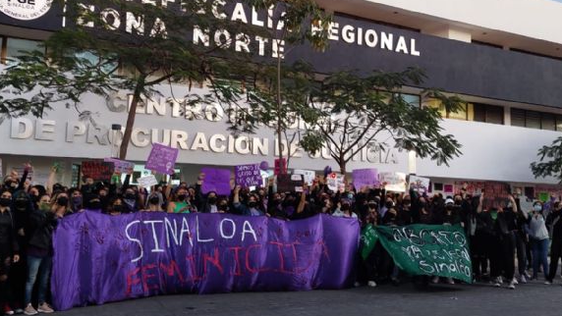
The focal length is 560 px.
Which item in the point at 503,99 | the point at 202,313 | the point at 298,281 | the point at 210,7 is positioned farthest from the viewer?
the point at 503,99

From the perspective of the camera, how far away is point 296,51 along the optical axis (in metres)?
21.2

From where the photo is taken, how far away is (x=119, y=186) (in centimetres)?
1244

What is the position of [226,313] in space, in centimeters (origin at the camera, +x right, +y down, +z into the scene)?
(-74, 210, 759)

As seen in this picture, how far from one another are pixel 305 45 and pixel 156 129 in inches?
254

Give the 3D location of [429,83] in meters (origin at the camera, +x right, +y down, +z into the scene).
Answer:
(6.46, -3.22, 24.52)

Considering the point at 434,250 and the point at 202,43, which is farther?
the point at 202,43

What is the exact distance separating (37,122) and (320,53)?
10.6 m

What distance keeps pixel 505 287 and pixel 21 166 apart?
14839 mm

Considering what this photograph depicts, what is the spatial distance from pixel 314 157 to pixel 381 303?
44.0 ft

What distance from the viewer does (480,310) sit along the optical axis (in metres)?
8.08

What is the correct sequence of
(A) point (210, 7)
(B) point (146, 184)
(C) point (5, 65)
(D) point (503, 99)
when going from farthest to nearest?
(D) point (503, 99) → (C) point (5, 65) → (A) point (210, 7) → (B) point (146, 184)

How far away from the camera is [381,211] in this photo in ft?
42.0

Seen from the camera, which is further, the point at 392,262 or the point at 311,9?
the point at 311,9

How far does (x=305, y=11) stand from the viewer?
13.3m

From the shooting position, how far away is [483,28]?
27274mm

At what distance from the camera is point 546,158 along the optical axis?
90.0 feet

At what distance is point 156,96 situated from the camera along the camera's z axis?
1948 centimetres

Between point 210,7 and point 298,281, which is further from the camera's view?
point 210,7

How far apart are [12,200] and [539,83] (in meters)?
26.5

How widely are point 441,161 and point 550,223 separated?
657cm

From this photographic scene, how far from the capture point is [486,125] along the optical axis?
26.2 metres

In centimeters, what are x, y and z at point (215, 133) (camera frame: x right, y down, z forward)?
(-237, -87, 2043)
